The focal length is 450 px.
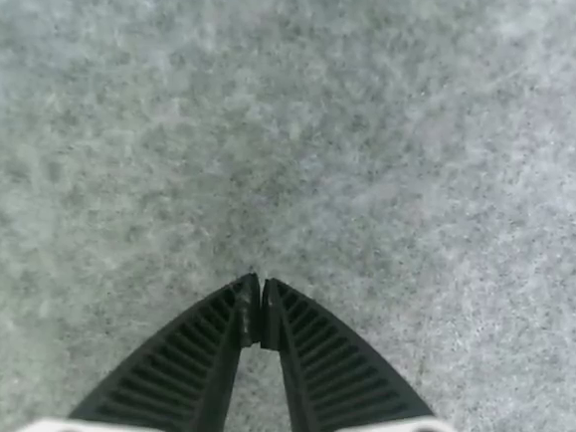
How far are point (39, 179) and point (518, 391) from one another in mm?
159

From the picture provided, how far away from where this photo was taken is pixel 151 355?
9.4 centimetres

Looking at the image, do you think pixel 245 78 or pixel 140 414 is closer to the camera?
pixel 140 414

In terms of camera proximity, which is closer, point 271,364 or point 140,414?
point 140,414

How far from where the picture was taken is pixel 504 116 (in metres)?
0.133

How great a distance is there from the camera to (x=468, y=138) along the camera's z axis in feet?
0.435

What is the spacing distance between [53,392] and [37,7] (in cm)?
10.9

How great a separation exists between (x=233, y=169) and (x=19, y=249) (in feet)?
0.210

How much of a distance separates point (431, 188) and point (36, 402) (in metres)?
0.134

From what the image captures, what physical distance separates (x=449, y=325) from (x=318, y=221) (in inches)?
2.09

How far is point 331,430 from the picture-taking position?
7.8cm

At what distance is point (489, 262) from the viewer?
0.453ft

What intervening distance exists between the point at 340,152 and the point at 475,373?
8.3 cm

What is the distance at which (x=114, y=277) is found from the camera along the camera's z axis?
13.1 cm

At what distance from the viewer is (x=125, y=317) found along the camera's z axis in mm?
133

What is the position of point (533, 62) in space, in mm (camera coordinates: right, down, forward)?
(72, -45, 131)

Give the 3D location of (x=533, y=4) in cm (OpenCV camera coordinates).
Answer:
(7.1, -6.1, 12.9)

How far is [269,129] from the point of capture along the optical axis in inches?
5.04

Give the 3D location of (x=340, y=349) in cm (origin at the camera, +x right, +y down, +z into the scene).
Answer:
(1.1, 2.9, 9.8)

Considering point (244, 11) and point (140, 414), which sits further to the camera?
point (244, 11)

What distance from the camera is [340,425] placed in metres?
0.079
